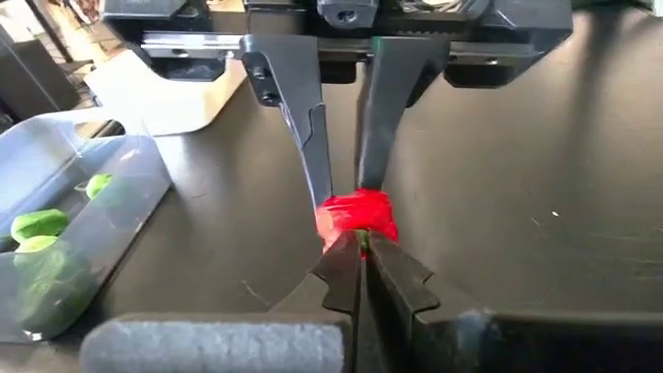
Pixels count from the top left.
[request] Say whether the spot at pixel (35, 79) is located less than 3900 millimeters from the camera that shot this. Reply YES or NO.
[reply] YES
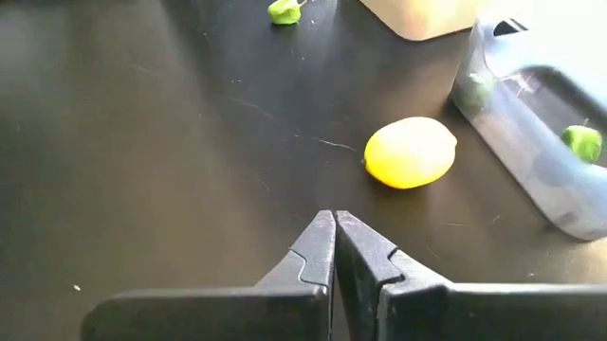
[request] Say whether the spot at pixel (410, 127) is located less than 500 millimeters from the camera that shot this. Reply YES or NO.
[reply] YES
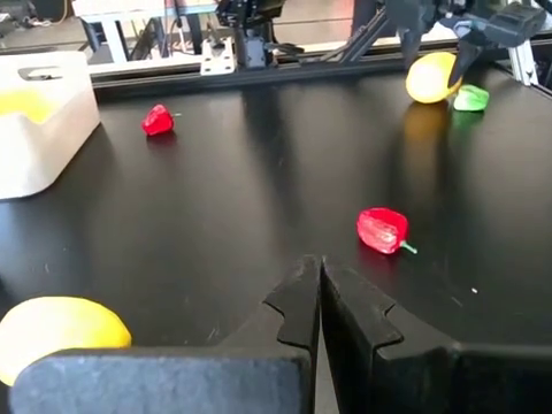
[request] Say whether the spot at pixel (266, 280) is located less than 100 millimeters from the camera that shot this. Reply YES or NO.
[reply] NO
